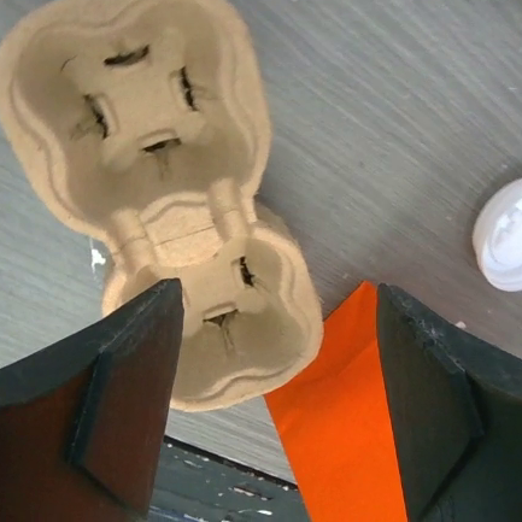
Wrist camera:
What is the remaining forward travel for the fingers to reach the tan pulp cup tray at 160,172?
(A) 20 cm
(B) 3 cm
(C) 10 cm
(D) 5 cm
C
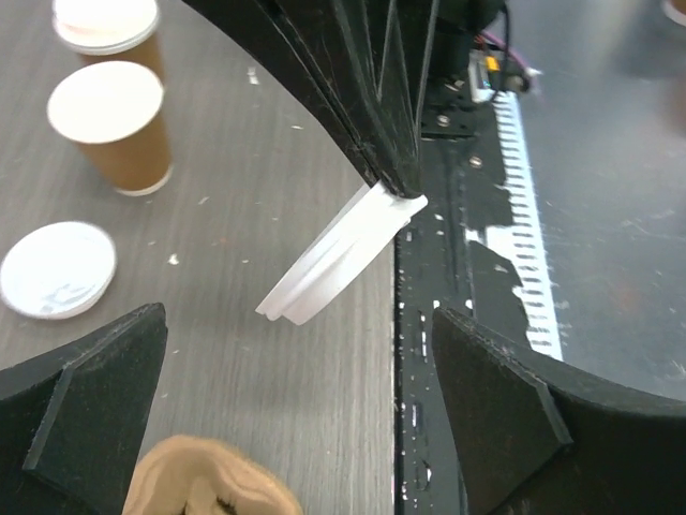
What is the remaining forward travel for the fingers to reach the loose white lid at 58,269?
(A) 16 cm
(B) 9 cm
A
